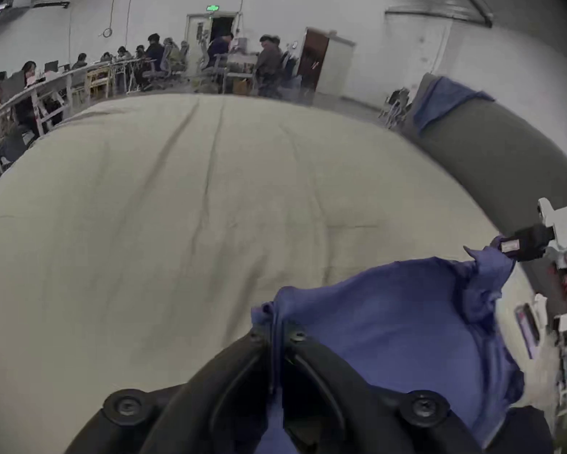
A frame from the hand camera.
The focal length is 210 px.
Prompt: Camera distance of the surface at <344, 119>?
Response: The photo places the surface at <344, 119> at a depth of 1.04 m.

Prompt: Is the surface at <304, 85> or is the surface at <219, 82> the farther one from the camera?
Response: Of the surface at <304, 85> and the surface at <219, 82>, the more distant from the viewpoint is the surface at <304, 85>.

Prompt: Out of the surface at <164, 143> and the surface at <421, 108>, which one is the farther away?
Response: Checking the surface at <164, 143> against the surface at <421, 108>, the farther from the camera turns out to be the surface at <421, 108>.

